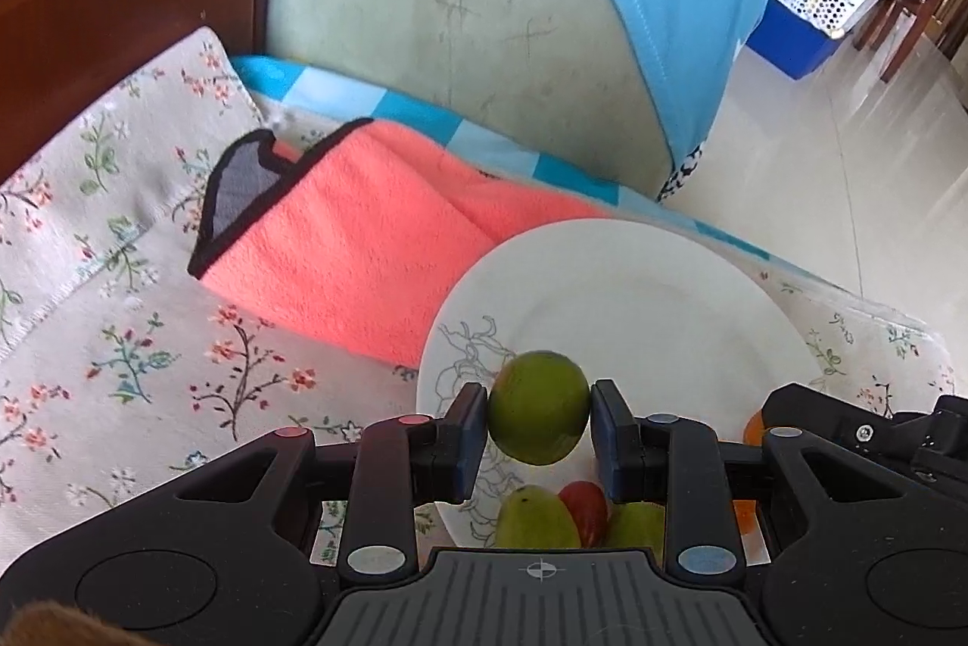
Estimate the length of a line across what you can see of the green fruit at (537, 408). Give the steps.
True span ~ 2.8 cm
Endpoints: (518, 460), (559, 354)
Span in pixels = sqrt((559 - 518)**2 + (460 - 354)**2) = 114 px
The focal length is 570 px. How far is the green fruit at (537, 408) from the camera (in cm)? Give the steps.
Distance from the camera = focal length * true span / span in pixels = 570 * 2.8 / 114 = 14.0 cm
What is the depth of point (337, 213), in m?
0.229
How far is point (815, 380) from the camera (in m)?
0.265
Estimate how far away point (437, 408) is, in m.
0.196
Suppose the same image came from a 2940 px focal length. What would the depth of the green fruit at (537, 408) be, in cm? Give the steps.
Distance from the camera = focal length * true span / span in pixels = 2940 * 2.8 / 114 = 72.2 cm
